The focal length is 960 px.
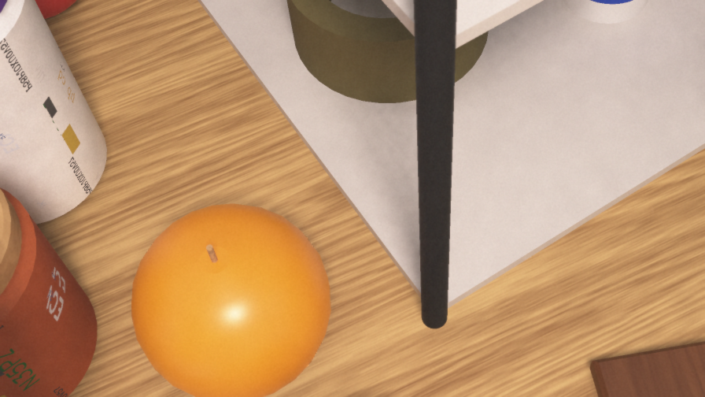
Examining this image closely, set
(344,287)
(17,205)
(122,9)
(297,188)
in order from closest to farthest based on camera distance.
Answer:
(17,205) < (344,287) < (297,188) < (122,9)

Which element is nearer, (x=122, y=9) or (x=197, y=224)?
(x=197, y=224)

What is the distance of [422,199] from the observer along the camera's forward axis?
343 millimetres

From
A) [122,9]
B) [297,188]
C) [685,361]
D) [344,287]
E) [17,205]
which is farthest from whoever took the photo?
[122,9]

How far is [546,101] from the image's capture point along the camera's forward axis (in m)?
0.49

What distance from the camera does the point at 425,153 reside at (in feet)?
1.04

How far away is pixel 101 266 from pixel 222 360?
0.12m

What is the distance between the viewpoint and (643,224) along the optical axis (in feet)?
1.49

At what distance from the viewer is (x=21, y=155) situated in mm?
428

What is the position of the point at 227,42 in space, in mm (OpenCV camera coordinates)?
(-69, -86, 532)

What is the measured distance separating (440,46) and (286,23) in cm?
27.2

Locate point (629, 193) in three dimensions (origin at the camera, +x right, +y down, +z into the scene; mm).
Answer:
(133, -2, 462)

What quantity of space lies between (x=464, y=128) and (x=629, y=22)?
0.364ft

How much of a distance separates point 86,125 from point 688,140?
0.957 ft

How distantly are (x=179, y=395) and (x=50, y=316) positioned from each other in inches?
2.85

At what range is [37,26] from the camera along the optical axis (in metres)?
0.40

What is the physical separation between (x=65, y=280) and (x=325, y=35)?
0.548 feet

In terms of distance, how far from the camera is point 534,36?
0.51 meters

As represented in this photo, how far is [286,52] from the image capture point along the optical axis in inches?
20.37

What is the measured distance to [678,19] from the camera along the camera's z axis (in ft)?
1.67

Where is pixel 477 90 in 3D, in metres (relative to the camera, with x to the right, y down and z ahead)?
(0.064, -0.056, 0.495)

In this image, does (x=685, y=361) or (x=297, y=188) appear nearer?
(x=685, y=361)

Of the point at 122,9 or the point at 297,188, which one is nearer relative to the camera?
the point at 297,188
